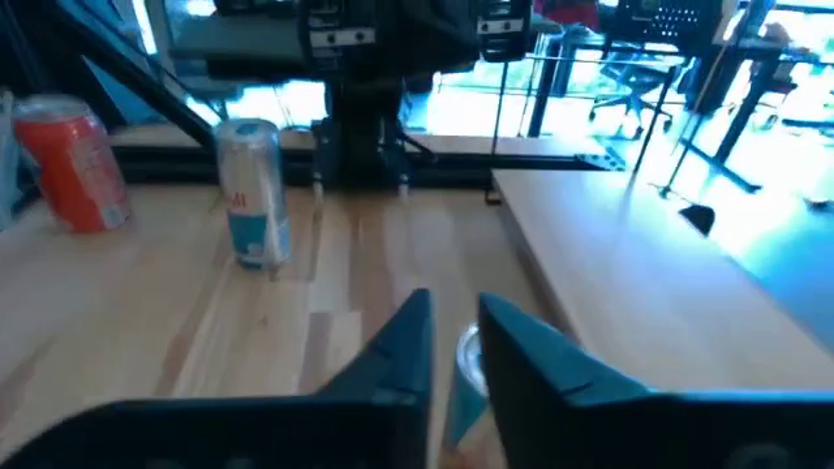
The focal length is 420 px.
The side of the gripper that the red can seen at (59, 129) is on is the left.
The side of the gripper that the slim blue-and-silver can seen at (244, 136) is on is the left.
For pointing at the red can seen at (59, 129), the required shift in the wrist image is up.
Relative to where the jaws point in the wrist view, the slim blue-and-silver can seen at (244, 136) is 0.011 m up.
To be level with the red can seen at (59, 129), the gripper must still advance 0.278 m.
